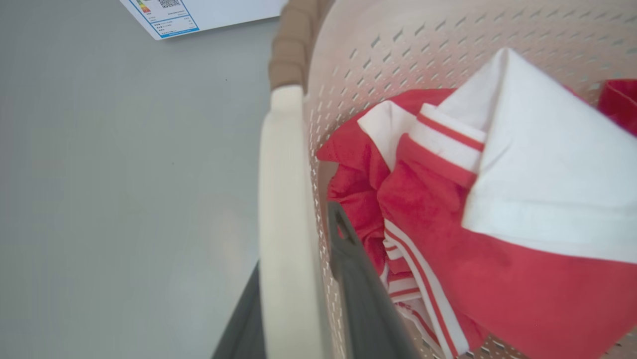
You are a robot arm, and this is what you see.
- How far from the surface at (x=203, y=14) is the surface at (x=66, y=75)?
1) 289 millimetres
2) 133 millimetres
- 1)
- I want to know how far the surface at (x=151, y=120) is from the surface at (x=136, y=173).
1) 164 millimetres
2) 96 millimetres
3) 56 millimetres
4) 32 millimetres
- 2)
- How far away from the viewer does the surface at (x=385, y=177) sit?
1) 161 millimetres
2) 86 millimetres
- 1)
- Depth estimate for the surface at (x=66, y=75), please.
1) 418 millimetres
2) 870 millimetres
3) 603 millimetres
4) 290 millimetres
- 1)
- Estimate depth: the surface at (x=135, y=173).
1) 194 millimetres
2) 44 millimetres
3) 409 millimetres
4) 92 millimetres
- 3)
